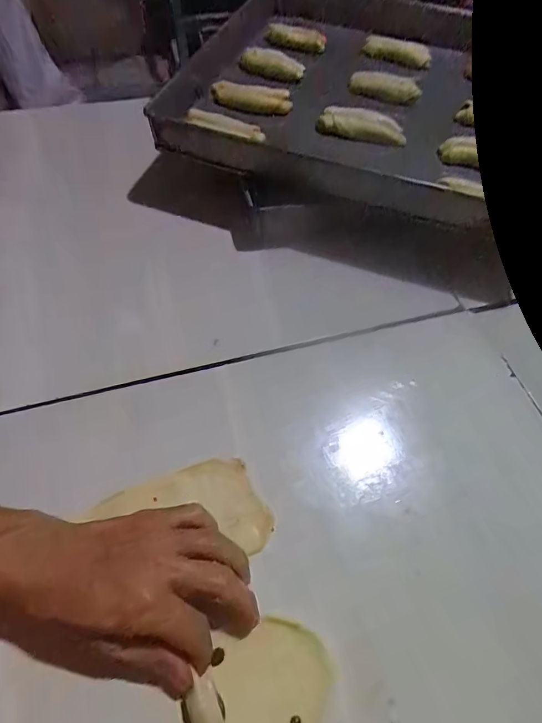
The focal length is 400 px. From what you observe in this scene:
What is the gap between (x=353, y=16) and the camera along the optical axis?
69.8 cm

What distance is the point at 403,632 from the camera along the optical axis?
422 mm

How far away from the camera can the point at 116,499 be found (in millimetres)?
330

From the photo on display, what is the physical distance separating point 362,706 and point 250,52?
0.728m

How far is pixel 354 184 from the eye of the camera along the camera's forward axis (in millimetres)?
434

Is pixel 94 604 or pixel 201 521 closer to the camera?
pixel 94 604

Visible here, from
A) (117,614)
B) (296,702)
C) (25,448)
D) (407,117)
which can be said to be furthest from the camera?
(407,117)

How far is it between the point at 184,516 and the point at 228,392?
15.0cm

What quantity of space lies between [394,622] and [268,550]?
0.152 meters

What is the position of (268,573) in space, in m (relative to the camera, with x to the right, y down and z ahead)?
(-0.003, 0.234, 0.444)

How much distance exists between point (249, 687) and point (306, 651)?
45 mm

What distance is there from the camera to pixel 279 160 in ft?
1.423

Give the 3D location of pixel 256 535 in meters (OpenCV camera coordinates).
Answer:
(-0.011, 0.141, 0.324)

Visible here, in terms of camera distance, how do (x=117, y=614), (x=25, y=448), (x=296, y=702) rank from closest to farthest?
1. (x=117, y=614)
2. (x=296, y=702)
3. (x=25, y=448)

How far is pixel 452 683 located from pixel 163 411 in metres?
0.386

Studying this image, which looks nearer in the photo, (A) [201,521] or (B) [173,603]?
(B) [173,603]

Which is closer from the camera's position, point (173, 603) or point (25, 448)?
point (173, 603)

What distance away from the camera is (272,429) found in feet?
1.449

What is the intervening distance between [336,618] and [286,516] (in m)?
0.121

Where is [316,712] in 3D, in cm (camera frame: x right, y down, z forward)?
(3.1, 23.5, 26.9)

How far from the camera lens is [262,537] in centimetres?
32.4

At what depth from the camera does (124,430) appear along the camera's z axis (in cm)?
39.0

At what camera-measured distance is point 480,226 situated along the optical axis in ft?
1.442
